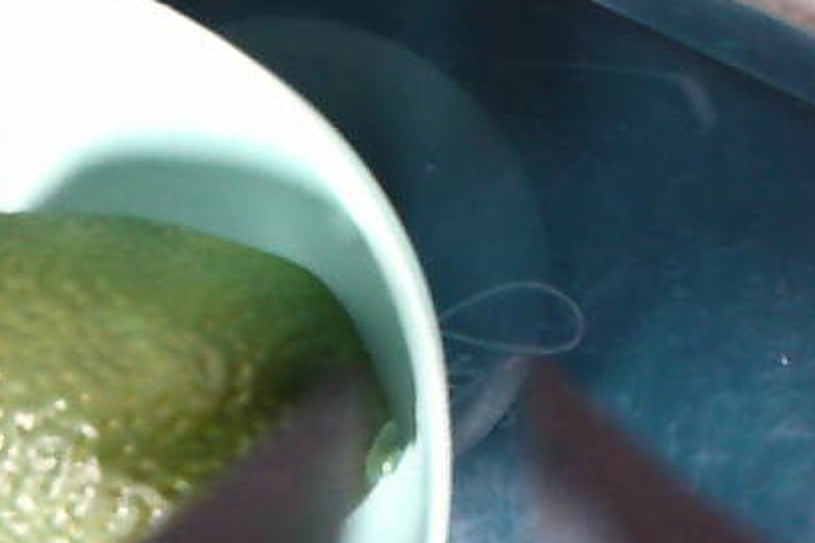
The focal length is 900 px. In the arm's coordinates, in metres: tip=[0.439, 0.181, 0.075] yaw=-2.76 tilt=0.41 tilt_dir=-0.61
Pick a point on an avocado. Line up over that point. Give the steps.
Avocado: at (66, 398)
Spot straight below the gripper: (446, 391)
Offset right in the image ≈ -0.043 m
Offset up in the image ≈ 0.001 m
Image right, in the arm's axes = (cos(yaw), sin(yaw)) = (cos(-2.76), sin(-2.76)) = (-0.928, -0.372)
Image up, in the arm's axes = (-sin(yaw), cos(yaw)) = (0.372, -0.928)
Move = offset right × image right + offset up × image up = -0.043 × (-0.928, -0.372) + 0.001 × (0.372, -0.928) = (0.040, 0.015) m
Target = tip + move = (0.439, 0.181) + (0.040, 0.015) = (0.479, 0.196) m
Length of the move = √(0.040² + 0.015²) = 0.043 m
Lined up to begin with (within 0.02 m)? 0.043 ≥ 0.02, so no
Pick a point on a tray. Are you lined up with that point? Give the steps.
Tray: at (744, 300)
Spot straight below the gripper: (446, 391)
Offset right in the image ≈ 0.042 m
Offset up in the image ≈ 0.009 m
Image right, in the arm's axes = (cos(yaw), sin(yaw)) = (cos(-2.76), sin(-2.76)) = (-0.928, -0.372)
Image up, in the arm's axes = (-sin(yaw), cos(yaw)) = (0.372, -0.928)
Move = offset right × image right + offset up × image up = 0.042 × (-0.928, -0.372) + 0.009 × (0.372, -0.928) = (-0.036, -0.024) m
Target = tip + move = (0.439, 0.181) + (-0.036, -0.024) = (0.403, 0.157) m
Length of the move = √((-0.036)² + (-0.024)²) = 0.043 m
Lined up (within 0.02 m)? 0.043 ≥ 0.02, so no
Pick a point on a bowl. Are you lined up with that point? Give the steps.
Bowl: at (86, 20)
Spot straight below the gripper: (446, 391)
Offset right in the image ≈ -0.046 m
Offset up in the image ≈ 0.049 m
Image right, in the arm's axes = (cos(yaw), sin(yaw)) = (cos(-2.76), sin(-2.76)) = (-0.928, -0.372)
Image up, in the arm's axes = (-sin(yaw), cos(yaw)) = (0.372, -0.928)
Move = offset right × image right + offset up × image up = -0.046 × (-0.928, -0.372) + 0.049 × (0.372, -0.928) = (0.061, -0.028) m
Target = tip + move = (0.439, 0.181) + (0.061, -0.028) = (0.500, 0.153) m
Length of the move = √(0.061² + (-0.028)²) = 0.067 m
Lined up (within 0.02 m)? 0.067 ≥ 0.02, so no
